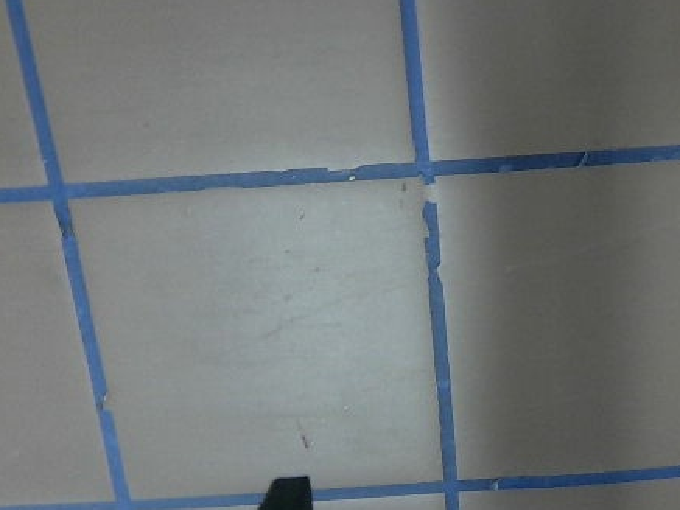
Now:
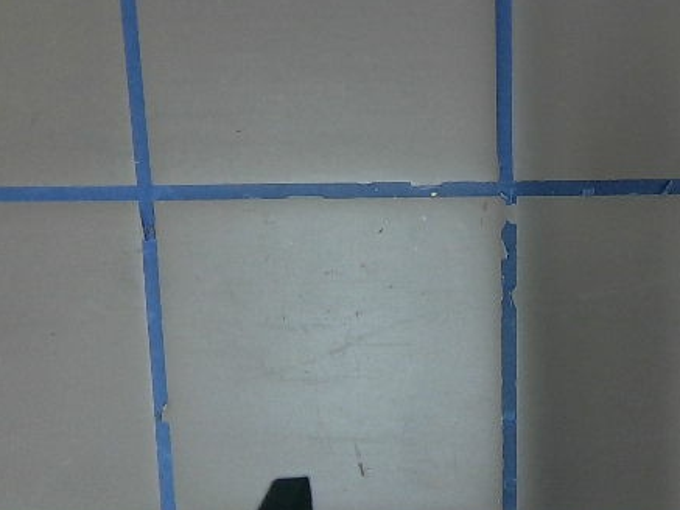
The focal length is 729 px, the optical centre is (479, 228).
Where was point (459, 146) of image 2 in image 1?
[374, 129]
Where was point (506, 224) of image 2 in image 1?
[426, 204]
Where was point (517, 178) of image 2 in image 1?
[433, 158]
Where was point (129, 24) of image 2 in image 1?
[18, 20]
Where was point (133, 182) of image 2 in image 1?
[43, 182]
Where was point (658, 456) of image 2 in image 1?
[587, 411]
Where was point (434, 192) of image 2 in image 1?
[352, 176]
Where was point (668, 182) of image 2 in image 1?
[583, 155]
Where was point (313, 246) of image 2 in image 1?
[235, 235]
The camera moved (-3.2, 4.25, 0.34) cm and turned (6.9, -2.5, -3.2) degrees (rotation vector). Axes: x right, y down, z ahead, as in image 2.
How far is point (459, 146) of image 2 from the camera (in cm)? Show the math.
In image 1: (374, 129)
Lens distortion: small
With the camera's turn undone = (374, 129) rotated by (-6.9, 2.5, 3.2) degrees = (410, 213)
Disparity in y = 213 - 146 = 67 px
Pixels from centre = 213 - 228 = -15 px
Depth = (focal length · move down - pixels from centre · move ahead) / disparity = (729 · 4.25 - (-15) · 0.34) / 67 = (3098.25 - (-5.1)) / 67 = 3103.35 / 67 = 46.3 cm
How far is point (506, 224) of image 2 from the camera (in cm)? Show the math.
In image 1: (426, 204)
Lens distortion: small
With the camera's turn undone = (426, 204) rotated by (-6.9, 2.5, 3.2) degrees = (457, 290)
Disparity in y = 290 - 224 = 66 px
Pixels from centre = 290 - 228 = 62 px
Depth = (focal length · move down - pixels from centre · move ahead) / disparity = (729 · 4.25 - 62 · 0.34) / 66 = (3098.25 - 21.08) / 66 = 3077.17 / 66 = 46.6 cm
